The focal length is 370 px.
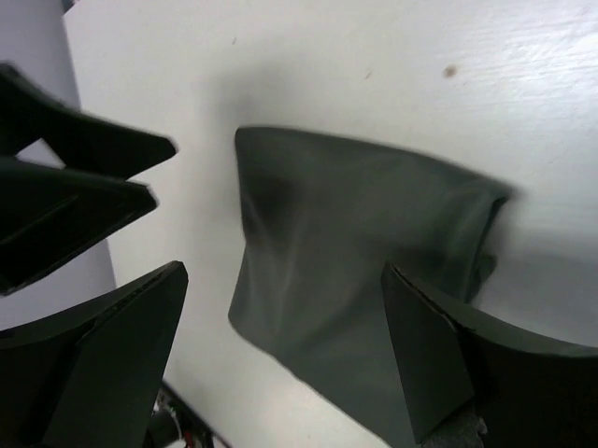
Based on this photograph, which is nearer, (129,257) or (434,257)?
(434,257)

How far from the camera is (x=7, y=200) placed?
6.74 inches

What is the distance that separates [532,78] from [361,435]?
0.305m

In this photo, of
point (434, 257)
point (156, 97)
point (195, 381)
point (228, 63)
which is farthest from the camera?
point (195, 381)

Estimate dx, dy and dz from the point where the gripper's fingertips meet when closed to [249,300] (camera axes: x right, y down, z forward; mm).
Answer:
(-43, 52, 208)

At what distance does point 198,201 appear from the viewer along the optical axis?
17.33 inches

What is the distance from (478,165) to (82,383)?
0.206 meters

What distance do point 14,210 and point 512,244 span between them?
0.841 ft

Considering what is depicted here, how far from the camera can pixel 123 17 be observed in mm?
471

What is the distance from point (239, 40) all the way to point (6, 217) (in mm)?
237

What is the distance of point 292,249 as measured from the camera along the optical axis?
0.306 meters

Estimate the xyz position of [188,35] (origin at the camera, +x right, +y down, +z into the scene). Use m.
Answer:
(-0.115, -0.202, 0.377)

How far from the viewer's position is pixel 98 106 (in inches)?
24.10

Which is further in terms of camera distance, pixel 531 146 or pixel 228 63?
pixel 228 63

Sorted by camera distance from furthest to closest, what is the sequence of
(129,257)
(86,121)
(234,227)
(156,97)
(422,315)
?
(129,257) → (156,97) → (234,227) → (86,121) → (422,315)

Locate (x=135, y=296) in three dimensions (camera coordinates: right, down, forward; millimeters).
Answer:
(-46, 19, 103)

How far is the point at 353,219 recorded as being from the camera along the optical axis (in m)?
0.269

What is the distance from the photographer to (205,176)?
1.368ft

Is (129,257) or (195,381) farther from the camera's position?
(129,257)

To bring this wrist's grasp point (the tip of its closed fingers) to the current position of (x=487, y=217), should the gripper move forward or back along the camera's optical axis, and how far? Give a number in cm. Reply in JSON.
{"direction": "forward", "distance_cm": 5.0}

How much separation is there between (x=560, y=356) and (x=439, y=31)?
20.2cm

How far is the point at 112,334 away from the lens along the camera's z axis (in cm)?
9.1

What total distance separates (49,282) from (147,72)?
52.4cm

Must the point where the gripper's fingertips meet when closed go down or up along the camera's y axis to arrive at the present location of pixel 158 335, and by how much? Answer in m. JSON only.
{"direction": "down", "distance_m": 0.018}

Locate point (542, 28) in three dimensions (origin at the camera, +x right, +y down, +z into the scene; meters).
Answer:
(0.115, -0.095, 0.170)

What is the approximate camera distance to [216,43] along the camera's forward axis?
0.347 metres

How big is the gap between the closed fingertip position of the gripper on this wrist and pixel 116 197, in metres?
0.099
